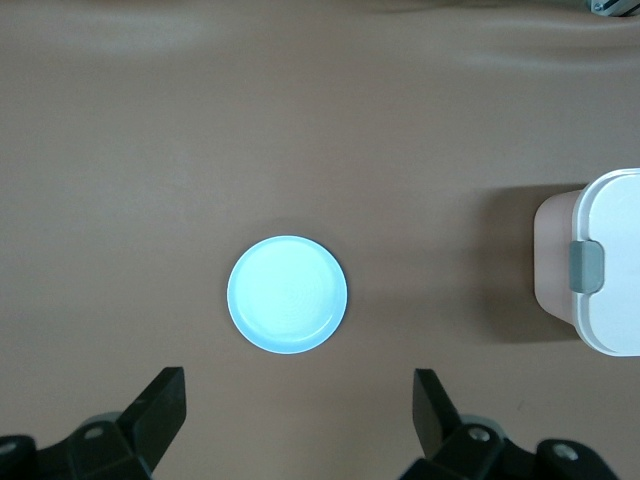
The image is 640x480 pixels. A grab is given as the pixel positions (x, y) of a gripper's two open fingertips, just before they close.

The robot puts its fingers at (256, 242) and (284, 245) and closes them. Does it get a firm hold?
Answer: No

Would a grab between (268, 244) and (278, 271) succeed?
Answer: No

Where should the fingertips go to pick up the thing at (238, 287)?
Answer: [[321, 302], [350, 310]]

